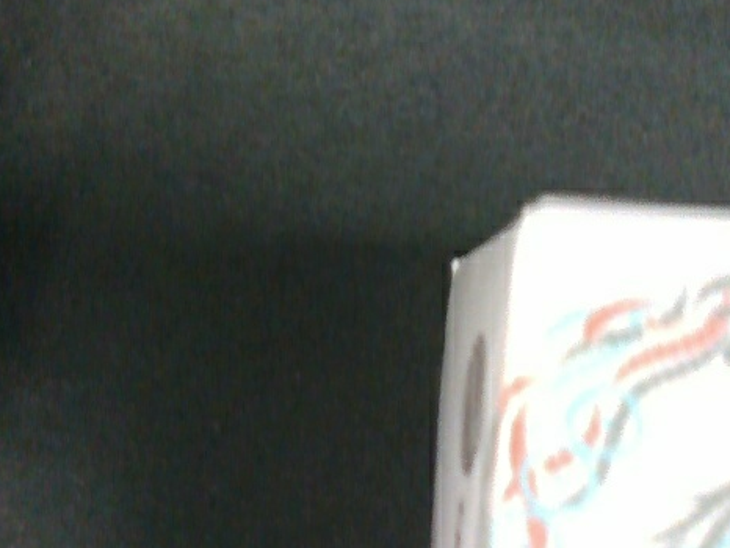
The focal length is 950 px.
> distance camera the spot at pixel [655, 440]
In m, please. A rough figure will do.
0.08 metres
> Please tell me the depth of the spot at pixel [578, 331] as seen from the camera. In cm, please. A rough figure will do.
8 centimetres
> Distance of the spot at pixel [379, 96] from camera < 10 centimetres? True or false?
false
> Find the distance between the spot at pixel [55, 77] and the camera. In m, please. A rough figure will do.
0.18 metres
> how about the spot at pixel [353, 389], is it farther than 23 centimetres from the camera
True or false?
false
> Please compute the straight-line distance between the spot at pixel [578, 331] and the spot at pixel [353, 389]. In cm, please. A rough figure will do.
10 centimetres
